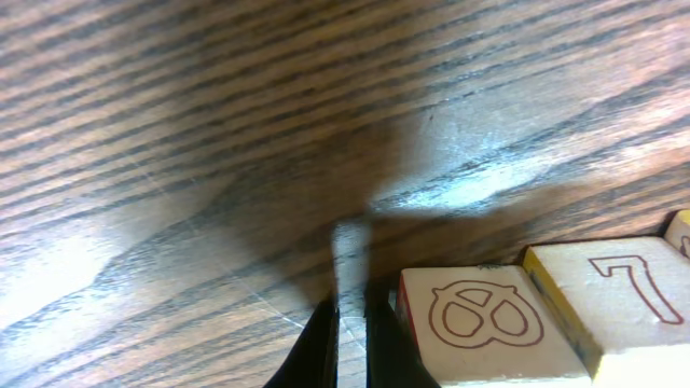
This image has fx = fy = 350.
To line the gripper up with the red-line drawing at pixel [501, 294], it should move 0.036 m to the right and 0.017 m up.
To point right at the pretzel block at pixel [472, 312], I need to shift 0.028 m to the right and 0.016 m up.
